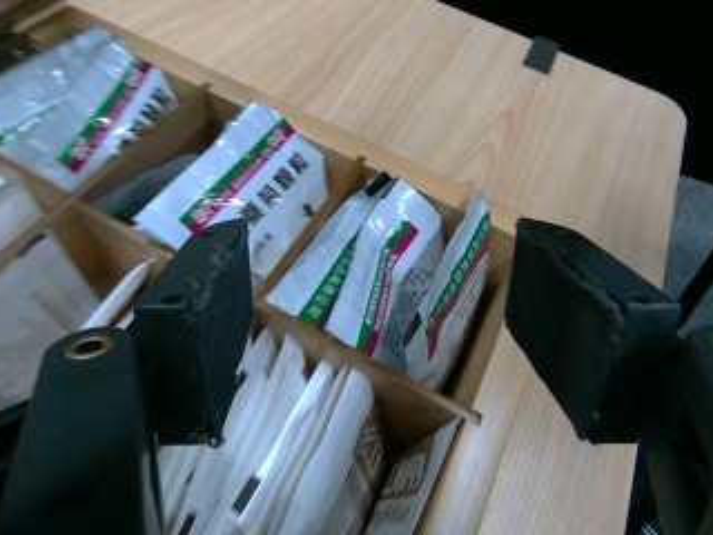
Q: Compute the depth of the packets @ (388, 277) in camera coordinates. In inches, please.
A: 6.4 inches
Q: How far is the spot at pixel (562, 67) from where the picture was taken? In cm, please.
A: 36.9 centimeters
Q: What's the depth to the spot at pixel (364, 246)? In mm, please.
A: 163 millimeters
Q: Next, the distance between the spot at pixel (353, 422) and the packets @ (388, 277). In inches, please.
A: 2.0 inches
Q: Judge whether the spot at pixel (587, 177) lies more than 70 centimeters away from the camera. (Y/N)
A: N
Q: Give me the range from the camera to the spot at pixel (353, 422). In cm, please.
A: 13.4 centimeters
